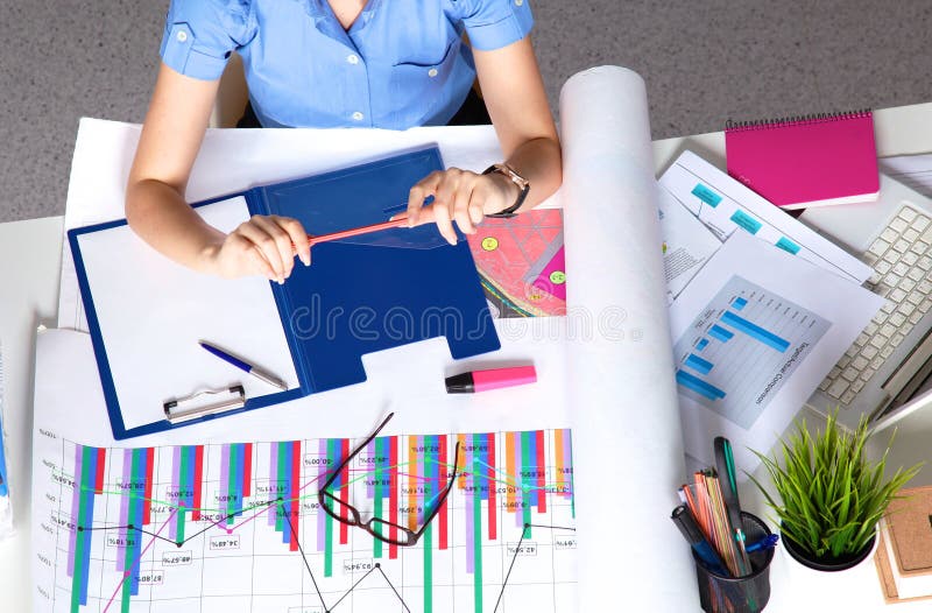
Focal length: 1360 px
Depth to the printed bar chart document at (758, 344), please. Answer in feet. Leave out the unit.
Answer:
5
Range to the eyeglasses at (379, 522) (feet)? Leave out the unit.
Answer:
5
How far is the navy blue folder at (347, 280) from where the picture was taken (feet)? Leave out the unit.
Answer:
5
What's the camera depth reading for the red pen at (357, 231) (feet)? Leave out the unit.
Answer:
5
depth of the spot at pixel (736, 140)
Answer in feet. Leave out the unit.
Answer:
5
